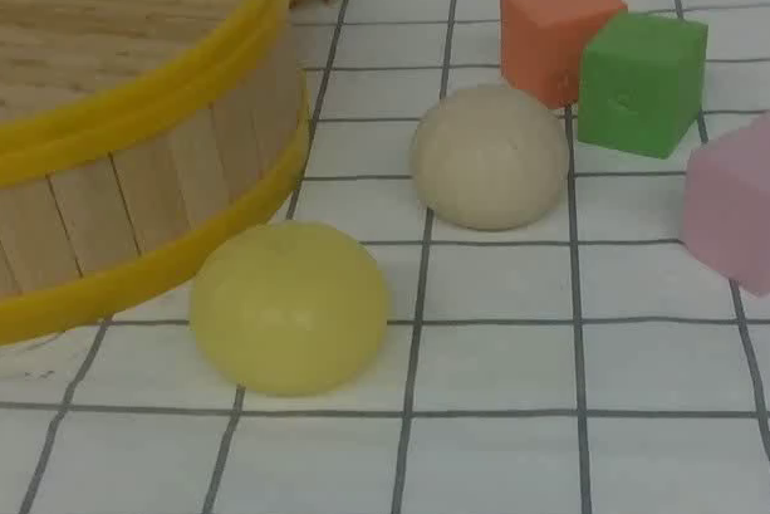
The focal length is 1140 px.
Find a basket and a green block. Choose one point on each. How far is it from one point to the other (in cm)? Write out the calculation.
Basket: at (23, 137), depth ~ 30.6 cm
Green block: at (643, 68), depth ~ 38.0 cm
Gap across the image ~ 18.4 cm
Depth gap = 38.0 - 30.6 = 7.4 cm
Total distance = sqrt(gap across the image**2 + depth gap**2) = sqrt(18.4**2 + 7.4**2) = 19.8 cm
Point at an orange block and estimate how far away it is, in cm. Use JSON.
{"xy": [559, 8], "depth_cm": 41.1}
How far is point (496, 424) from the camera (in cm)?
30.7
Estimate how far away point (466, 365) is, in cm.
32.5
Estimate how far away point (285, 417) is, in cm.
31.6
